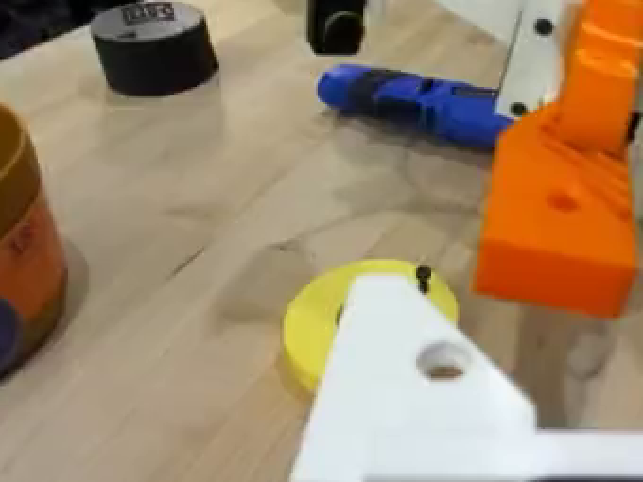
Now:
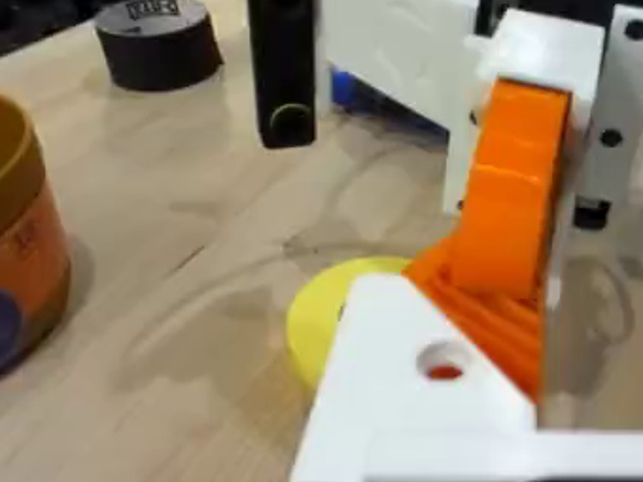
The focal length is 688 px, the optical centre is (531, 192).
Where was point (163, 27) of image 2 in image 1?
[159, 31]
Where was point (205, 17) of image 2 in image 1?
[201, 22]
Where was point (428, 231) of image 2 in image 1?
[426, 231]
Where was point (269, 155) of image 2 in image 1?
[265, 158]
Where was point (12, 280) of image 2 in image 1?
[8, 286]
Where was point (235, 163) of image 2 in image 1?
[230, 167]
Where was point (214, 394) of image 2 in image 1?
[212, 398]
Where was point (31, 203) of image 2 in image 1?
[27, 208]
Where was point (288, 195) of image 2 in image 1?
[285, 198]
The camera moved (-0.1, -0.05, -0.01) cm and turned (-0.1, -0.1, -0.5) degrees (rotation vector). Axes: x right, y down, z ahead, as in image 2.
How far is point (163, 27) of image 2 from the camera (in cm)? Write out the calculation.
Match in image 1: (159, 31)
Lens distortion: small
Without the rotation = (159, 31) rotated by (0.1, 0.1, 0.5) degrees = (162, 27)
Disparity in x = 162 - 163 = -1 px, too small to triangulate
Depth ≈ 55.6 cm
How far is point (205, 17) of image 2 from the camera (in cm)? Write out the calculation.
Match in image 1: (201, 22)
Lens distortion: small
Without the rotation = (201, 22) rotated by (0.1, 0.1, 0.5) degrees = (204, 18)
Disparity in x = 204 - 205 = -1 px, too small to triangulate
Depth ≈ 57.3 cm
